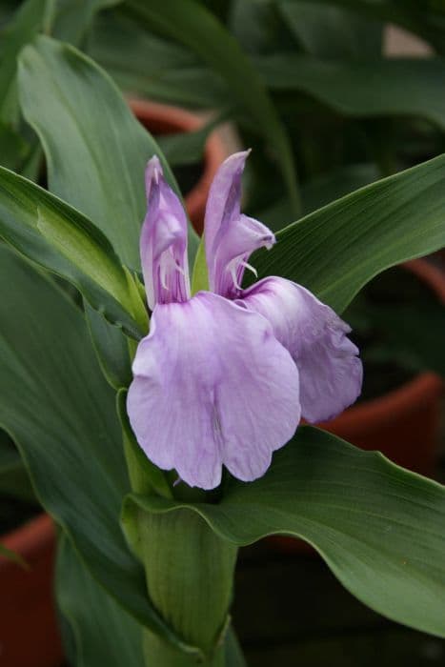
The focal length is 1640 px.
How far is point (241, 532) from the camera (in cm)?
35.0
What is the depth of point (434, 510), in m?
0.347
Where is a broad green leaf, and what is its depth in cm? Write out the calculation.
Pixel: (90, 142)
Endpoints: (38, 39), (139, 270)
Apparent size = √((139 - 38)² + (270 - 39)²) = 252 px
True size ≈ 6.3 cm
Distance = focal length · true size / apparent size = 1640 · 6.3 / 252 = 41.0 cm
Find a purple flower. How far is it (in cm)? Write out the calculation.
Pixel: (228, 343)
Endpoints: (156, 157), (253, 477)
Apparent size = √((253 - 156)² + (477 - 157)²) = 334 px
True size ≈ 6.7 cm
Distance = focal length · true size / apparent size = 1640 · 6.7 / 334 = 32.9 cm
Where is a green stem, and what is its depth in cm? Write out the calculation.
Pixel: (188, 583)
Endpoints: (174, 511), (201, 663)
Apparent size = √((201 - 174)² + (663 - 511)²) = 154 px
True size ≈ 3.6 cm
Distance = focal length · true size / apparent size = 1640 · 3.6 / 154 = 38.3 cm
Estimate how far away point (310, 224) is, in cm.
37.2
